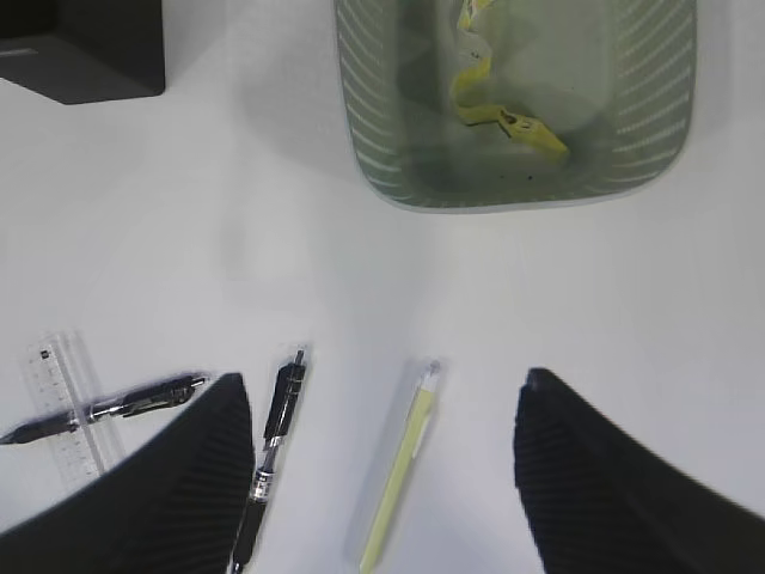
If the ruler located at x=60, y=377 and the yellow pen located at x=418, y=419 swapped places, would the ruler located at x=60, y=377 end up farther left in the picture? no
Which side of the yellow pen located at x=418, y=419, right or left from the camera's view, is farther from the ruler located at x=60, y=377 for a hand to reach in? right
